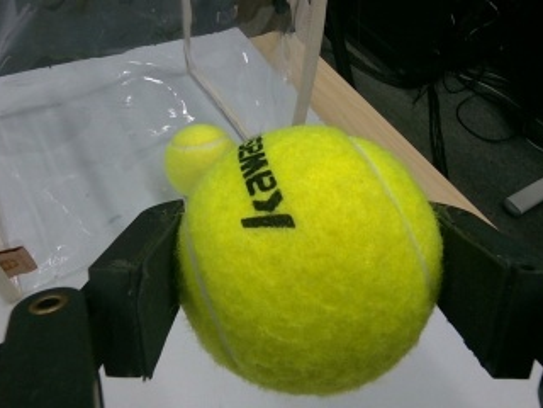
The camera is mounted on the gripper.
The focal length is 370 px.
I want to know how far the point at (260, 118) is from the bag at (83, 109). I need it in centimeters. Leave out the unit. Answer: 18.9
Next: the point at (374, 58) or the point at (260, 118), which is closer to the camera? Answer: point at (260, 118)
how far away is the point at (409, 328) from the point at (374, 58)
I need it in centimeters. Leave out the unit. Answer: 174.6
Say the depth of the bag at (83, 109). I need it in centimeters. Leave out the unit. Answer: 39.1
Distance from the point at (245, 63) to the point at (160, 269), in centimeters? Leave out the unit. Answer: 44.1
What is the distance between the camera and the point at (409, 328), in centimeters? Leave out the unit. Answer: 7.5
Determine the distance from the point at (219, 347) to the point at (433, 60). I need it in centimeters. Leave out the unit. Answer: 169.7
